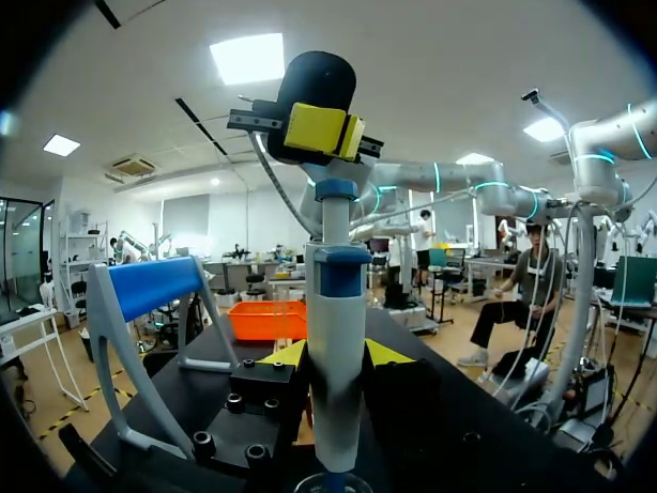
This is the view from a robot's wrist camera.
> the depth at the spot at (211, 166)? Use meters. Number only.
3.668
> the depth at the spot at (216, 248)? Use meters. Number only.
5.147
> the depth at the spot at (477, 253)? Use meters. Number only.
4.227
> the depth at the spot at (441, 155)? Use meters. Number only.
3.620
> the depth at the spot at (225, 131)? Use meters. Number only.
2.554
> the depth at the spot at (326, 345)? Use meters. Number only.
0.095
